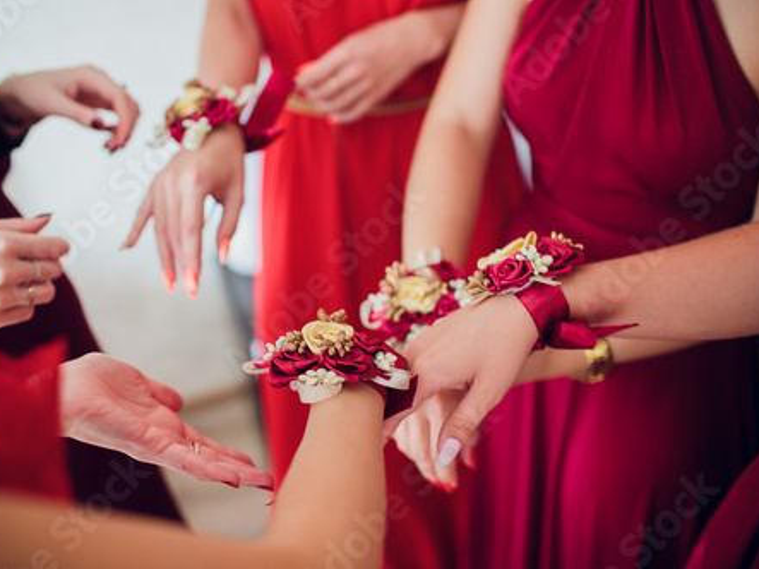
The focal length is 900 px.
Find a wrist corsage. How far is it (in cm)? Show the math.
Location: (334, 364)
Edge pixels: (245, 364), (412, 376)
Apparent span = √((412 - 245)² + (376 - 364)²) = 167 px
Real span ≈ 12.0 cm
Distance from the camera = focal length · real span / apparent span = 900 · 12.0 / 167 = 64.7 cm
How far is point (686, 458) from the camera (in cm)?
78.8
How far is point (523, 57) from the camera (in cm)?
84.4
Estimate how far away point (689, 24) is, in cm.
75.8
